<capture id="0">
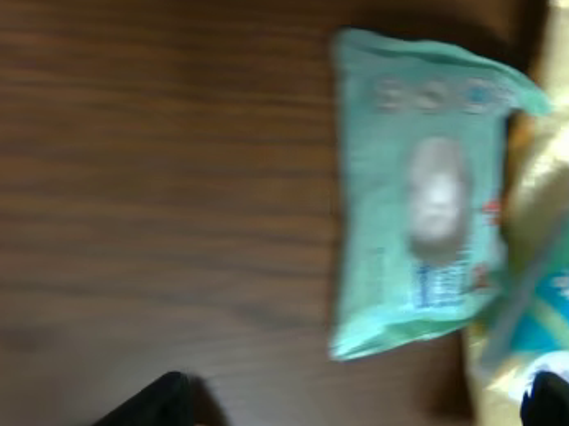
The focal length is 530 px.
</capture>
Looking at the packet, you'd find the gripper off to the left in this shot.
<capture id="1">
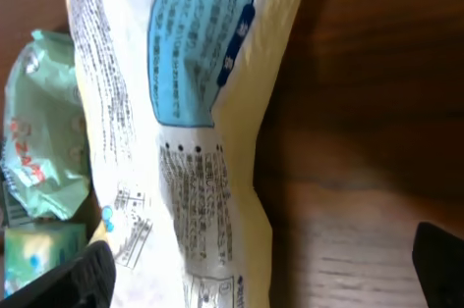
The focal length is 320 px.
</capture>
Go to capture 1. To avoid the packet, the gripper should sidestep right.
